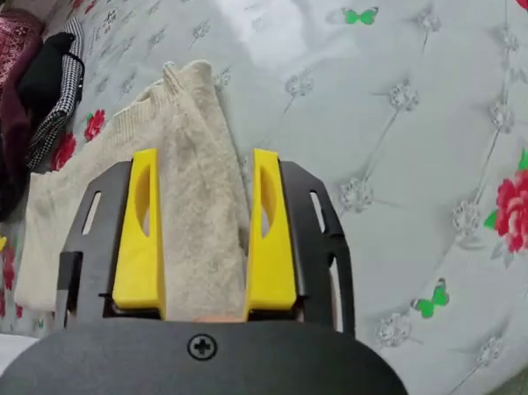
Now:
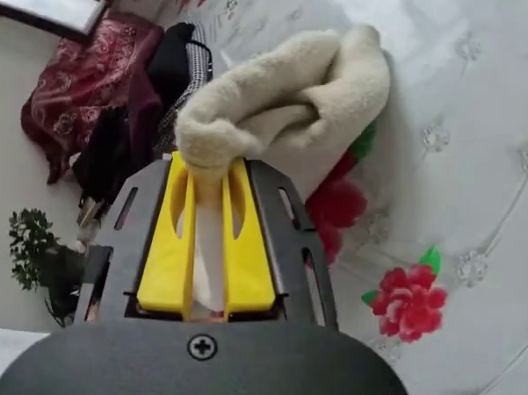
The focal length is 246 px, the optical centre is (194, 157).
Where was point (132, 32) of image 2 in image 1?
[22, 32]
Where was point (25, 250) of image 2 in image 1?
out of view
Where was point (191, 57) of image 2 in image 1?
[65, 70]
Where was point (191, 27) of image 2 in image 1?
[72, 37]
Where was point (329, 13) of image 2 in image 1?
[185, 40]
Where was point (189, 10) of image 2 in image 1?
[77, 16]
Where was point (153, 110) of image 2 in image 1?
[21, 129]
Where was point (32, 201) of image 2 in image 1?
out of view
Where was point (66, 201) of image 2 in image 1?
out of view
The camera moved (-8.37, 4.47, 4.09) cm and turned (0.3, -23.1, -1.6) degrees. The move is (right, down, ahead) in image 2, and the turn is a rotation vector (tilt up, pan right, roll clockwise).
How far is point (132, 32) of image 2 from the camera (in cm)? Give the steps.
Match in image 1: (22, 32)
Lens distortion: too large to triangulate
Estimated depth: about 161.1 cm
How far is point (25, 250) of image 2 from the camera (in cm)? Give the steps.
Match in image 1: out of view, so can't triangulate
Estimated depth: about 94.1 cm
